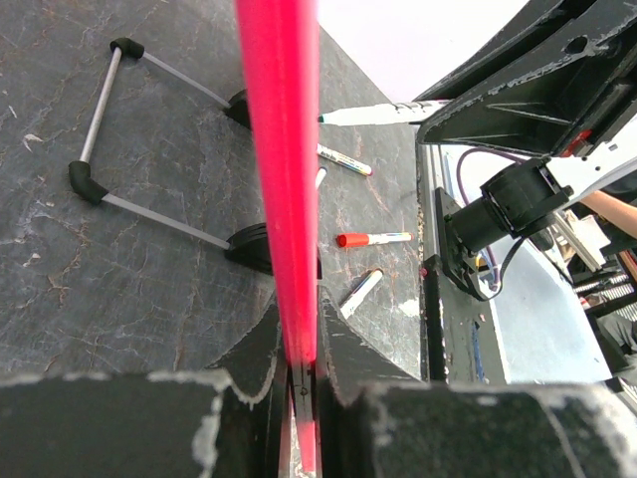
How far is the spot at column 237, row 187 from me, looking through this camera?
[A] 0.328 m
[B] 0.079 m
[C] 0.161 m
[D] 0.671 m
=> A
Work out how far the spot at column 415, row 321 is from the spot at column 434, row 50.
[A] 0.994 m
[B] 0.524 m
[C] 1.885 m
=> B
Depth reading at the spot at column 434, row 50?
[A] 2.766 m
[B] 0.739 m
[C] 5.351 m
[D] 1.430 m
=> B
